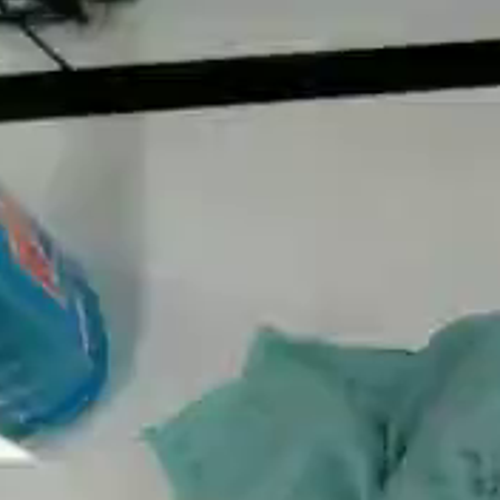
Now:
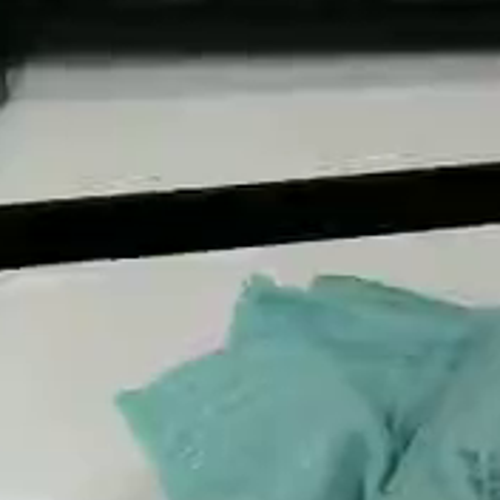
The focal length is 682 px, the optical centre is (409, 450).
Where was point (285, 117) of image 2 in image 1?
[362, 0]
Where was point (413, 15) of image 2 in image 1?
out of view
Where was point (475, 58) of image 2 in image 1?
out of view
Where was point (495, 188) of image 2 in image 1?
out of view
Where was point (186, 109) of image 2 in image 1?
out of view
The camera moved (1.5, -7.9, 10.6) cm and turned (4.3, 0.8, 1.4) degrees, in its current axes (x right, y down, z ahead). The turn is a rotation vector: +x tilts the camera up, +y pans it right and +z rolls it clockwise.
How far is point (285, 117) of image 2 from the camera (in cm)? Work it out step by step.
Match in image 1: (362, 0)
Lens distortion: small
Without the rotation = (362, 0) rotated by (-4.3, -0.8, -1.4) degrees = (345, 71)
Parallax in x = 345 - 285 = 60 px
Pixels from centre = 345 - 409 = -64 px
Depth = (focal length × move right - pixels from centre × move ahead) / parallax = (682 × 1.5 - (-64) × 10.6) / 60 = (1023 - (-678.4)) / 60 = 1701.4 / 60 = 28.4 cm
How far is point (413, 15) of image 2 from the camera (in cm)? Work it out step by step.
Match in image 1: out of view, so can't triangulate
Depth ≈ 26.5 cm
